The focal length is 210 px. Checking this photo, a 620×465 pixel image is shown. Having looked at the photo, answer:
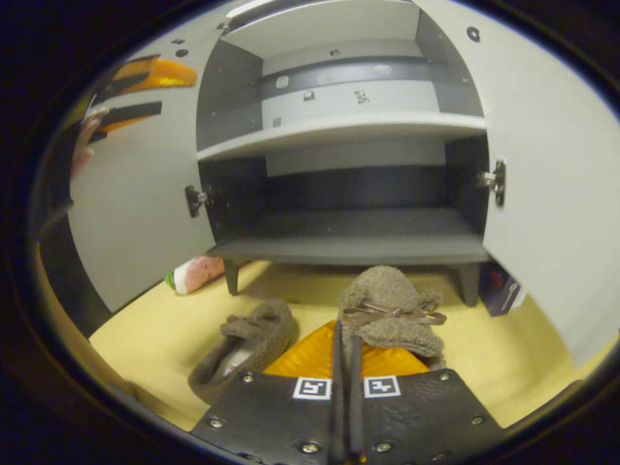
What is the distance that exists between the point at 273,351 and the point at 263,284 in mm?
233

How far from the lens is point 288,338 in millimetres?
235

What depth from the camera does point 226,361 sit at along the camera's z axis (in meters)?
0.191

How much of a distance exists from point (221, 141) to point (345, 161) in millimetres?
306

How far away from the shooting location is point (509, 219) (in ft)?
0.452

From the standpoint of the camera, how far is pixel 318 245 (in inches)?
11.72

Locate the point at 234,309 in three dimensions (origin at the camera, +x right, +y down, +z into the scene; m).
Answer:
(-0.148, 0.161, 0.348)

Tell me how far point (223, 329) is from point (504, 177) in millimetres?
367

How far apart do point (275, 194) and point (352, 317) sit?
514mm

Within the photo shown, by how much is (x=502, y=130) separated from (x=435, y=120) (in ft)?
0.283

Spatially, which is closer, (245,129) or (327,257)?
(327,257)

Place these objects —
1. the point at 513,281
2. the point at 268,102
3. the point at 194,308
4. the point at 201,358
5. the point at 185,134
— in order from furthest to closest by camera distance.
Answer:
the point at 268,102 > the point at 194,308 > the point at 185,134 > the point at 201,358 > the point at 513,281

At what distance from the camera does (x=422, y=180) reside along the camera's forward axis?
431 mm

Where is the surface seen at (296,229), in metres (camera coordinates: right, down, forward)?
(-0.026, -0.006, 0.384)

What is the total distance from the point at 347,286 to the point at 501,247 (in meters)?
0.272

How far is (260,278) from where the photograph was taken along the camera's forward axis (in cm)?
44.9

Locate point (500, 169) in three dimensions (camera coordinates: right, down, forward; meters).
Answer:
(0.202, -0.083, 0.144)

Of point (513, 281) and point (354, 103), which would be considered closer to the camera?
point (513, 281)

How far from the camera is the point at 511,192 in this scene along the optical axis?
13.0 cm

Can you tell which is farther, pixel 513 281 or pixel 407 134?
pixel 407 134

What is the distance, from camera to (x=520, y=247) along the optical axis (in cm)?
11.8

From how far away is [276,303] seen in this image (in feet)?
0.867

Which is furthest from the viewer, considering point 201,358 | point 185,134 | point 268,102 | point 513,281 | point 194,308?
point 268,102
